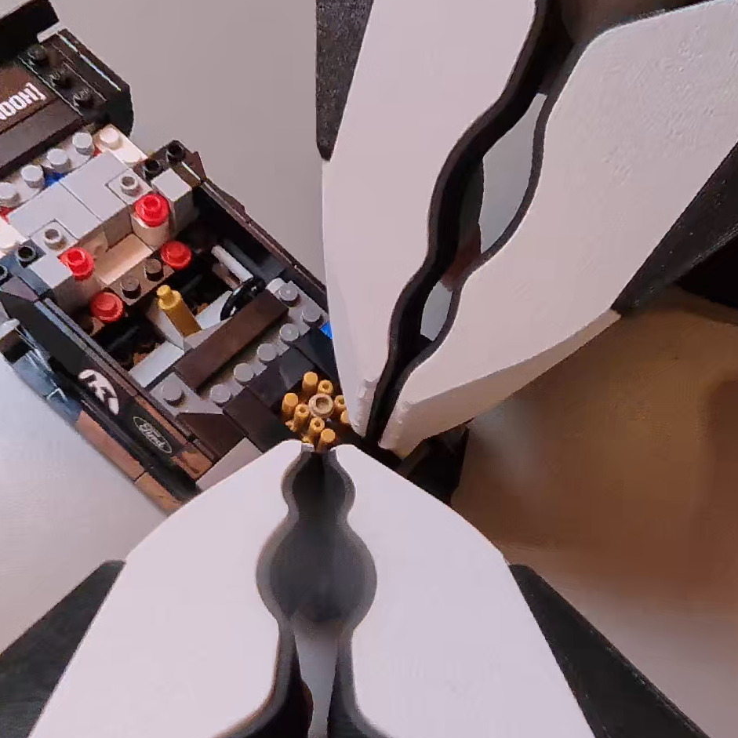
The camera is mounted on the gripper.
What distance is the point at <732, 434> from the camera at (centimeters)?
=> 20.9 cm.
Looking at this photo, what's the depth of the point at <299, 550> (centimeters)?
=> About 15.8 cm.
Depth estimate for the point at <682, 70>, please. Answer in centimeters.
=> About 10.7 cm.
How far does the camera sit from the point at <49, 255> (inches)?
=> I'd say 6.1 in.
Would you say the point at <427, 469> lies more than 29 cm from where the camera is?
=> no
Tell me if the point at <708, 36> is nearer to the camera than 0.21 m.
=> yes
